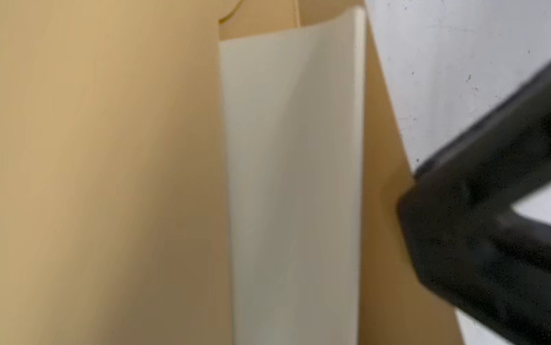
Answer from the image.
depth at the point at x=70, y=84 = 13.9 cm.
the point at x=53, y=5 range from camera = 13.8 cm.
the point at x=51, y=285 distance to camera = 14.6 cm.
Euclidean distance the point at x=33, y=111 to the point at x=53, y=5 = 2.8 cm.
